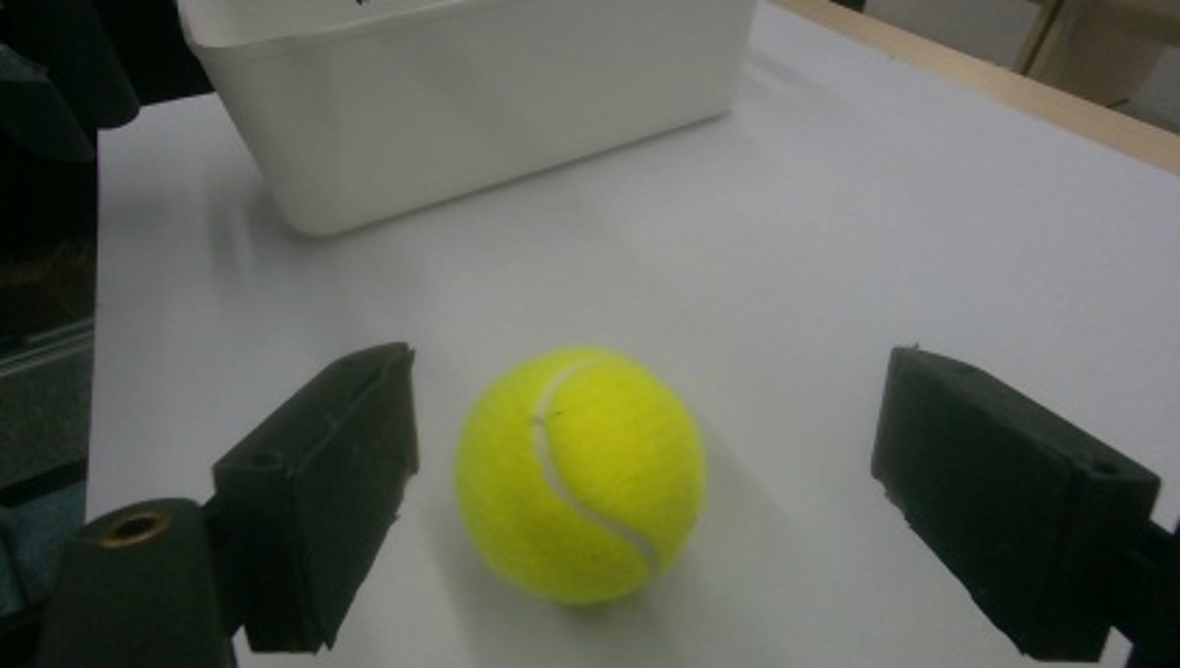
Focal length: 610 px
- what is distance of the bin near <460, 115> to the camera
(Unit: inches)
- Approx. 11.0 in.
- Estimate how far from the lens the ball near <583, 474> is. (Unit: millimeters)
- Approx. 132 mm.
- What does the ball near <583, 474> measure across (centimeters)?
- Approx. 6.2 cm.
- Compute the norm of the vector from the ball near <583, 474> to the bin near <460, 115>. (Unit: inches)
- Approx. 8.1 in.
